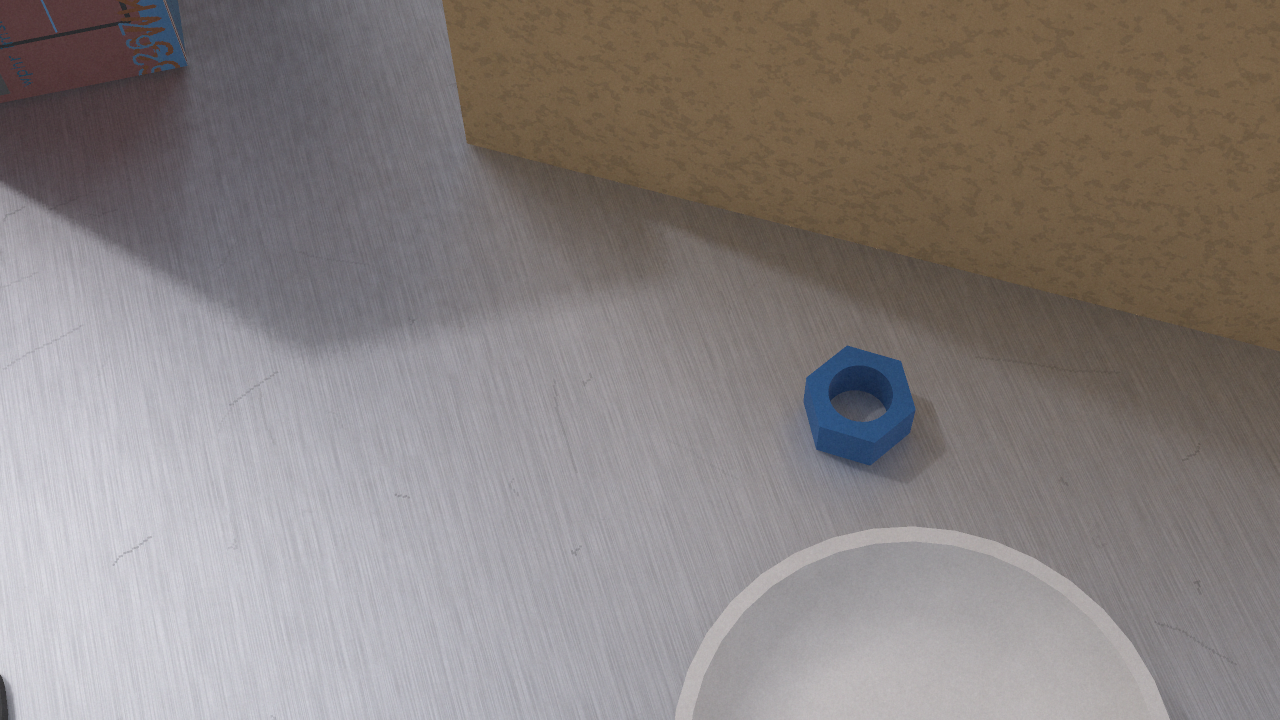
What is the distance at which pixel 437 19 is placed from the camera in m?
0.41

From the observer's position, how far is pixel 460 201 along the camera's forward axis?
0.39 metres

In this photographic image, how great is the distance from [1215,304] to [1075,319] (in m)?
0.03

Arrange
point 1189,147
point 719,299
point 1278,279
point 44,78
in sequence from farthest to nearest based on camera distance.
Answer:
point 44,78, point 719,299, point 1278,279, point 1189,147

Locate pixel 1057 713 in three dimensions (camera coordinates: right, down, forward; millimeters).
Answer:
(75, 64, 321)

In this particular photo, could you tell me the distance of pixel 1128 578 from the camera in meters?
0.34

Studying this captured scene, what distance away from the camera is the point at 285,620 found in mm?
339

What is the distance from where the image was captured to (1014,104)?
32.6 cm

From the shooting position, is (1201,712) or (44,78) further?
(44,78)

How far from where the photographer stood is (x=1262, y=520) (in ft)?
1.13

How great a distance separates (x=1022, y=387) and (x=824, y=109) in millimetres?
70

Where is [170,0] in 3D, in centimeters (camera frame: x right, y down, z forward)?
(-10.5, -8.1, 40.0)

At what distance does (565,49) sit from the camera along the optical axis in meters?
0.35

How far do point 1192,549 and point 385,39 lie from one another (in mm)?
209

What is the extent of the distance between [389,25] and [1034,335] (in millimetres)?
163

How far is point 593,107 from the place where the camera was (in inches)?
14.48

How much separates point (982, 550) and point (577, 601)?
0.08 m

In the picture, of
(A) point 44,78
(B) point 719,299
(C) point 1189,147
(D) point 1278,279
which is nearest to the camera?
(C) point 1189,147

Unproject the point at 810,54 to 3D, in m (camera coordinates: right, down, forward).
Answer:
(0.032, -0.057, 0.332)

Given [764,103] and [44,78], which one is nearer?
[764,103]

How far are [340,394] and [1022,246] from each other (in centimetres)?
14.2

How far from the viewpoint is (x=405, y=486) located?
0.35 m
